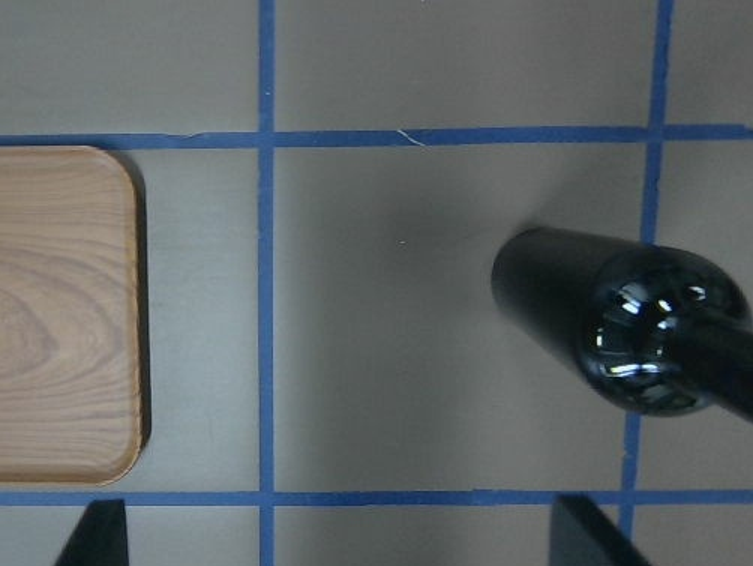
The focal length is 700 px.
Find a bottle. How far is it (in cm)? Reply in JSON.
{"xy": [651, 322], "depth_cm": 28.0}
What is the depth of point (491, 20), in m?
0.427
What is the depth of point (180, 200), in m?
0.449
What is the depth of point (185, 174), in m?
0.447
